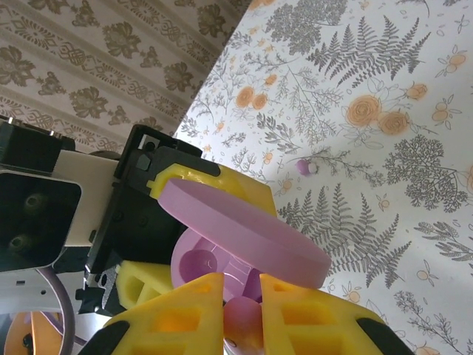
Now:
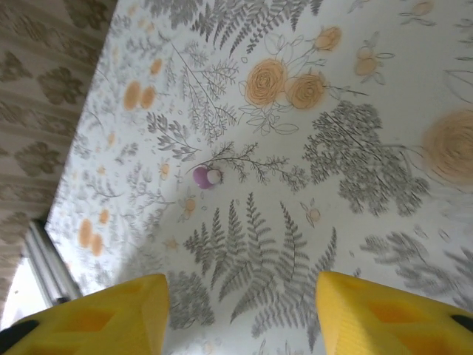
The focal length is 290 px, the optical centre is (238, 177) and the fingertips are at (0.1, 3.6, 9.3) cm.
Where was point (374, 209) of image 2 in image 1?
[428, 206]
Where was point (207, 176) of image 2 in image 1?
[308, 167]
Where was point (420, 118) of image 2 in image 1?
[470, 155]
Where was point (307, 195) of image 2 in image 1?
[381, 191]
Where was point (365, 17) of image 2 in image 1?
[446, 83]
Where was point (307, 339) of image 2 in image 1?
[366, 280]
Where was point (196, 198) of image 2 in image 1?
[293, 181]
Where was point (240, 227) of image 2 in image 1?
[326, 205]
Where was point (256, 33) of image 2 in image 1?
[361, 75]
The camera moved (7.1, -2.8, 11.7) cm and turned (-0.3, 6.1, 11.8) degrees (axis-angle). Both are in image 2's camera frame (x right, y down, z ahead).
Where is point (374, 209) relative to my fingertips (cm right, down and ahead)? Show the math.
In image 1: (428, 206)
Lens distortion: small
With the camera's turn undone = (428, 206) rotated by (0.3, -6.1, -11.8) degrees = (388, 169)
Parallax in y = 169 - 209 = -40 px
Pixels from centre = 169 - 177 = -8 px
Depth = (focal length × move down - pixels from centre × move ahead) / parallax = (290 × (-2.8) - (-8) × 11.7) / (-40) = (-812 - (-93.6)) / (-40) = -718.4 / (-40) = 18.0 cm
Right of the camera = (x - centre x) × depth / focal length = (374 - 238) × 18.0 / 290 = 8.4 cm
Down from the camera = (y - centre y) × depth / focal length = (209 - 177) × 18.0 / 290 = 2.0 cm
From the fingertips = (right, down, depth) - fingertips = (8.4, 2.0, 18.0) - (0.1, 3.6, 9.3) = (8.3, -1.6, 8.7) cm
Between the fingers? no
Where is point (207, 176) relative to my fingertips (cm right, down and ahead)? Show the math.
In image 1: (308, 167)
Lens distortion: small
With the camera's turn undone = (308, 167) rotated by (0.3, -6.1, -11.8) degrees = (273, 155)
Parallax in x = 273 - 207 = 66 px
Pixels from centre = 273 - 238 = 35 px
Depth = (focal length × move right - pixels from centre × move ahead) / parallax = (290 × 7.1 - 35 × 11.7) / 66 = (2059 - 409.5) / 66 = 1649.5 / 66 = 25.0 cm
Right of the camera = (x - centre x) × depth / focal length = (207 - 238) × 25.0 / 290 = -2.7 cm
Down from the camera = (y - centre y) × depth / focal length = (176 - 177) × 25.0 / 290 = -0.1 cm
From the fingertips = (right, down, depth) - fingertips = (-2.7, -0.1, 25.0) - (0.1, 3.6, 9.3) = (-2.8, -3.7, 15.7) cm
Between the fingers? no
